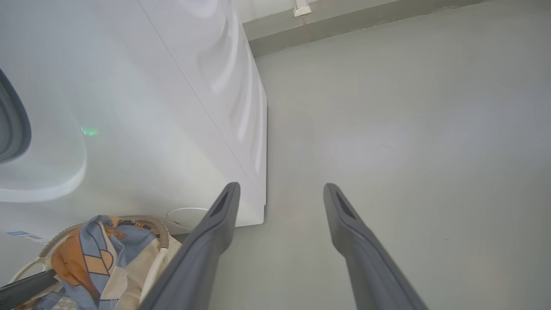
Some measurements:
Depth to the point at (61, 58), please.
I'd say 154 millimetres.
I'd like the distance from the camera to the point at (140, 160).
Looks like 255 millimetres.
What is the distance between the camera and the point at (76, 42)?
145 millimetres, roughly.
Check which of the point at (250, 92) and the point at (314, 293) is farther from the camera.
The point at (250, 92) is further.
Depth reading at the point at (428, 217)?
It's roughly 347 millimetres from the lens.
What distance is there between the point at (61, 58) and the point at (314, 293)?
It comes to 405 millimetres.
